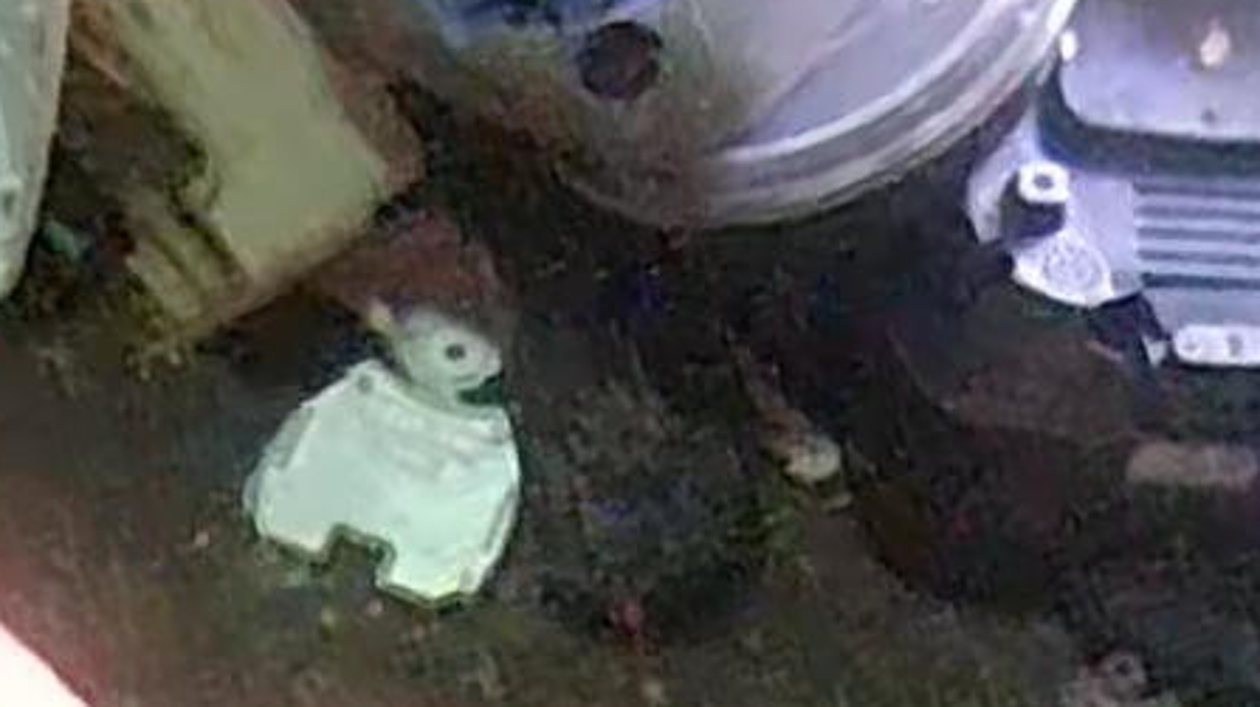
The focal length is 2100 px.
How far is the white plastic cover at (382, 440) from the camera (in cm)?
97.5
